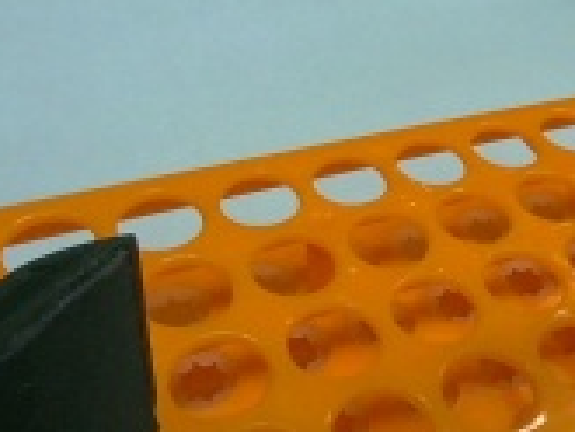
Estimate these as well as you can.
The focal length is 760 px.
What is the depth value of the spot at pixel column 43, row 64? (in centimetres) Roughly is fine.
32 cm
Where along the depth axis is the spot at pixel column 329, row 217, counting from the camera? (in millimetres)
176 mm
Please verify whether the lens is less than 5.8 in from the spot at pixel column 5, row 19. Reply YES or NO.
NO
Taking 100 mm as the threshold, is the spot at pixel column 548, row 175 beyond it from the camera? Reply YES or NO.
YES
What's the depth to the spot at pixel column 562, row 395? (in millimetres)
137 mm
